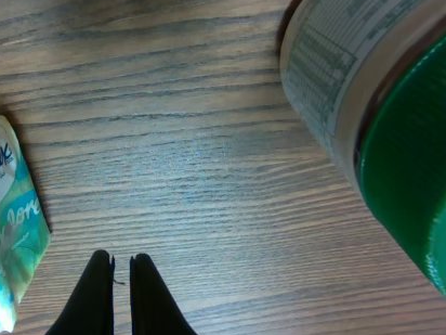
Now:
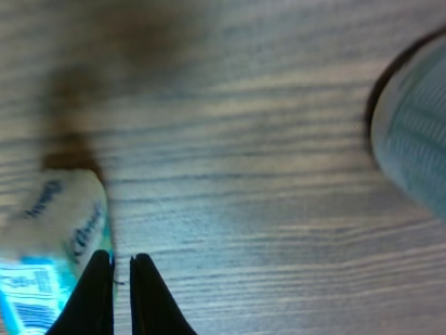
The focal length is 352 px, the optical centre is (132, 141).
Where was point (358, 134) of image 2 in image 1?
[270, 70]
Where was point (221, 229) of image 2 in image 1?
[142, 169]
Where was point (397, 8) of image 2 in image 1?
out of view
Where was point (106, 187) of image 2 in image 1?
[20, 130]
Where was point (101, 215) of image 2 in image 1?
[11, 158]
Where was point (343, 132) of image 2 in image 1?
[255, 68]
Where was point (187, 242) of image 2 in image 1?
[111, 183]
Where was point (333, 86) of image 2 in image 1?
[240, 18]
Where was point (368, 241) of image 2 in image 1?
[290, 178]
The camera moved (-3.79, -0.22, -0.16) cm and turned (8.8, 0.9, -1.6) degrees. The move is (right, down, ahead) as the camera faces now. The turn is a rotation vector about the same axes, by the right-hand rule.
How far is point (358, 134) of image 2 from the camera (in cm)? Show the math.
Match in image 1: (270, 70)
Lens distortion: small
Corrected for the turn = (270, 70) rotated by (-8.8, -0.9, 1.6) degrees = (262, 129)
Parallax in x = 262 − 358 = -96 px
Pixels from centre = 262 − 132 = 130 px
Depth = (focal length × move right − pixels from centre × move ahead) ÷ parallax = (352 × (-3.79) − 130 × (-0.16)) ÷ (-96) = (-1334.08 − (-20.8)) ÷ (-96) = -1313.28 ÷ (-96) = 13.7 cm
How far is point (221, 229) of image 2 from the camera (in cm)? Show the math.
Match in image 1: (142, 169)
Lens distortion: small
Corrected for the turn = (142, 169) rotated by (-8.8, -0.9, 1.6) degrees = (135, 225)
Parallax in x = 135 − 221 = -86 px
Pixels from centre = 135 − 132 = 3 px
Depth = (focal length × move right − pixels from centre × move ahead) ÷ parallax = (352 × (-3.79) − 3 × (-0.16)) ÷ (-86) = (-1334.08 − (-0.48)) ÷ (-86) = -1333.6 ÷ (-86) = 15.5 cm
